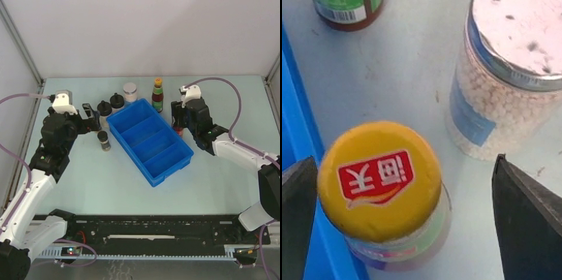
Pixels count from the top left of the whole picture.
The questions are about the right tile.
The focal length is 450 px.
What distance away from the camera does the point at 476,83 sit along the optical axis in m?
0.201

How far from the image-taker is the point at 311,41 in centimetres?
33.2

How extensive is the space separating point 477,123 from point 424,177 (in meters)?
0.127

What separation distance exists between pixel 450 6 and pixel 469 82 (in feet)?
0.495

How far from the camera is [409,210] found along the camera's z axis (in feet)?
0.378

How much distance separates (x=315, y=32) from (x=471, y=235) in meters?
0.187

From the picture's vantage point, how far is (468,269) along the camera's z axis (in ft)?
0.966

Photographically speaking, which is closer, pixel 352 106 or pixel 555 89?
pixel 555 89

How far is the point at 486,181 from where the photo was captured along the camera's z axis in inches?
12.15

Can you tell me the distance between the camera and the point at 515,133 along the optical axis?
0.240 metres

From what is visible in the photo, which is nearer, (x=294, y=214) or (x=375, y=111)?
(x=294, y=214)

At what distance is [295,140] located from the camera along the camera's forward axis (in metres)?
0.224

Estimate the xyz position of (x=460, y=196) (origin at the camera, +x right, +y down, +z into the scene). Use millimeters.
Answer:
(26, 38, 306)

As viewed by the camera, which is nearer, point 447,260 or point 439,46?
point 447,260

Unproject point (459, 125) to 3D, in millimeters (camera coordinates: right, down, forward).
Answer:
(22, -9, 269)

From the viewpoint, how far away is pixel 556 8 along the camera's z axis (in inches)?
6.89

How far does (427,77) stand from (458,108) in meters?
0.082
